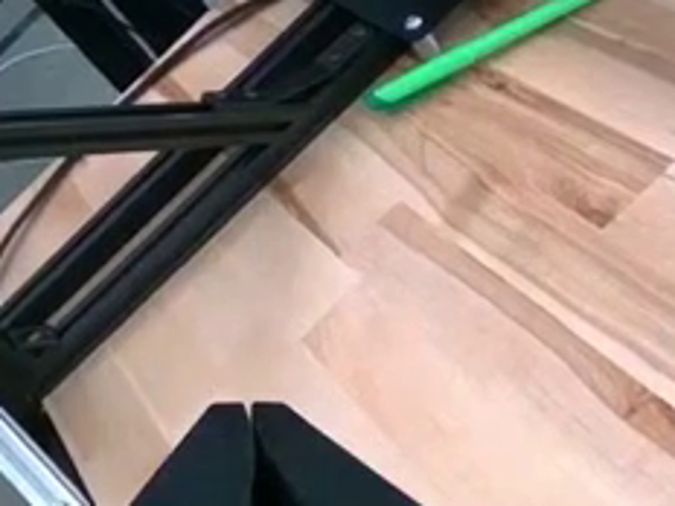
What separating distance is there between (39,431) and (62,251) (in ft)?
0.39

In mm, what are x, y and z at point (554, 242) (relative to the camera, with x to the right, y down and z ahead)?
(96, -4, 457)

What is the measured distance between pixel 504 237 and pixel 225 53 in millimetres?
278

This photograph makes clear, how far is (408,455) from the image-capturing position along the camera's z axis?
428 millimetres

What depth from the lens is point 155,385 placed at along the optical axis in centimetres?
51.9

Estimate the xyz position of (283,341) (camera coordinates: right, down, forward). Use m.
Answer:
(-0.030, 0.046, 0.496)

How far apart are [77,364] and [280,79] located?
217mm

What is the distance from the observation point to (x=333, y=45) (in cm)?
58.2

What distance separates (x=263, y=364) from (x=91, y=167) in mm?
246

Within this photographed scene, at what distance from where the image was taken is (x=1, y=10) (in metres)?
2.67

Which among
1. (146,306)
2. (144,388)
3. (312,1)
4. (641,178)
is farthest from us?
(312,1)

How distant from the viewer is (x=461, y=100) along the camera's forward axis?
53.5 cm

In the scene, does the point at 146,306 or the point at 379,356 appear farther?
the point at 146,306

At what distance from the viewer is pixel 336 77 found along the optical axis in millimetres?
562

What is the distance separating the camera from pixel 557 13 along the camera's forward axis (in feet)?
1.74

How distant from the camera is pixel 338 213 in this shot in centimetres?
53.0

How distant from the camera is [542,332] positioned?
43.4 centimetres

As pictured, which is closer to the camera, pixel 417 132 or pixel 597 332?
pixel 597 332

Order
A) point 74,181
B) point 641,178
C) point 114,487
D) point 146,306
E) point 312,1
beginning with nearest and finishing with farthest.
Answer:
1. point 641,178
2. point 114,487
3. point 146,306
4. point 312,1
5. point 74,181

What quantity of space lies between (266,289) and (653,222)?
0.20m

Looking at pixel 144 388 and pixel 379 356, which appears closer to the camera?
pixel 379 356

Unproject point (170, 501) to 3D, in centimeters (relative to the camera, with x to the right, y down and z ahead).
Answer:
(-1.4, 2.1, 7.6)

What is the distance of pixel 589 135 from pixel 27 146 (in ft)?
0.91
